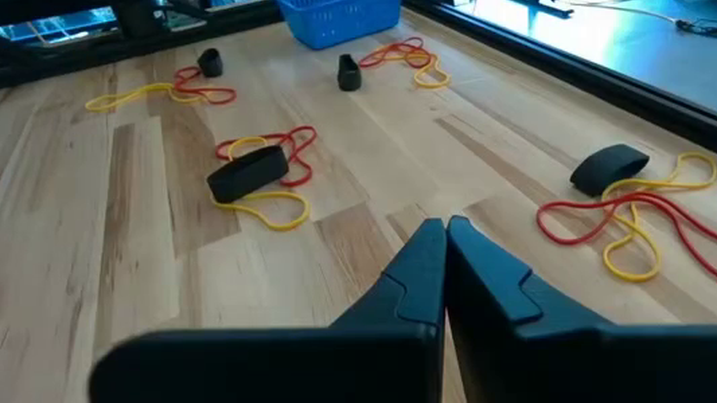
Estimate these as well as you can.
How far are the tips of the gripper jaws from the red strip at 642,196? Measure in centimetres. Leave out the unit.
21.8
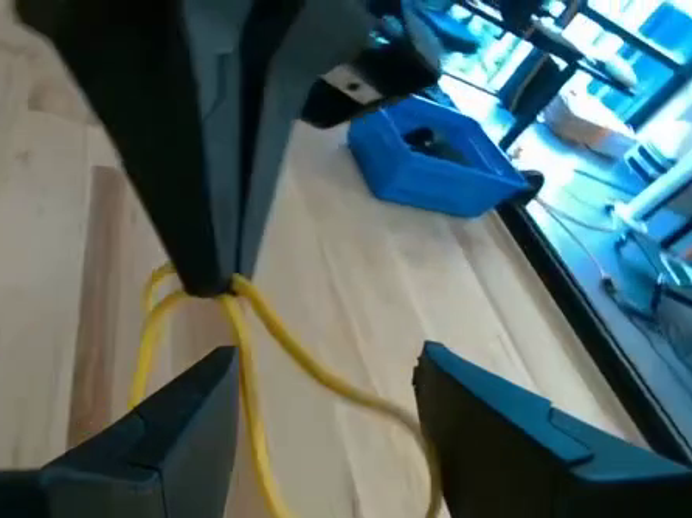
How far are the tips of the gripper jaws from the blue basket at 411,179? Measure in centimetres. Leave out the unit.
34.5
